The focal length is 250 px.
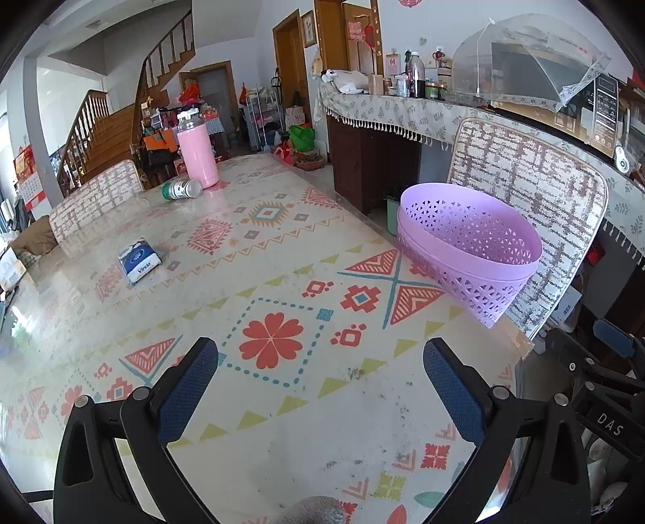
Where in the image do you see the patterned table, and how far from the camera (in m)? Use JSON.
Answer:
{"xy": [282, 282], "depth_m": 0.241}

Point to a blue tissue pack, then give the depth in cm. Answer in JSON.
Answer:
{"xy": [139, 260], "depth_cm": 26.4}

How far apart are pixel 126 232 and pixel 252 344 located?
0.430 metres

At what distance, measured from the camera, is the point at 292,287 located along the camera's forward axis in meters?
0.236

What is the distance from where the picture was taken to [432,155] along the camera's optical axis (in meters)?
1.492

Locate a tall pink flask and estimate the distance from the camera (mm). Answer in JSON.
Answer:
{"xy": [198, 155], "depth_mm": 438}

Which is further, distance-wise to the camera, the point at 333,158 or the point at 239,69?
the point at 239,69

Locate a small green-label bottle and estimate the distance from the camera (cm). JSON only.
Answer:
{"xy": [182, 188], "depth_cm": 43.6}

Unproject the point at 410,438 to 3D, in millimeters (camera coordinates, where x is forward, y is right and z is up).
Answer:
(122, 56, -107)

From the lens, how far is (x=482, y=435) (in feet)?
0.162

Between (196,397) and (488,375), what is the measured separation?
18.9 centimetres

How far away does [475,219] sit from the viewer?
14.03 inches

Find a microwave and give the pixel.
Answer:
(601, 113)

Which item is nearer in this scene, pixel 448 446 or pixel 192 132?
pixel 448 446

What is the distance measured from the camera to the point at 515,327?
16.12 inches

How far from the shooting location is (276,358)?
17.9cm

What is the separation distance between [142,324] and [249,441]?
176 millimetres

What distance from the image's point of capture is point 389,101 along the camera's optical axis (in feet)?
3.161

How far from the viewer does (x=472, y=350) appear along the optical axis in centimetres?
16.1

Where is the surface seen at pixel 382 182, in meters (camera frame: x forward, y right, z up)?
(1.564, 0.415, 0.576)

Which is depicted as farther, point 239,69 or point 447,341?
point 239,69

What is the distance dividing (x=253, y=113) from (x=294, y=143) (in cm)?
131.2
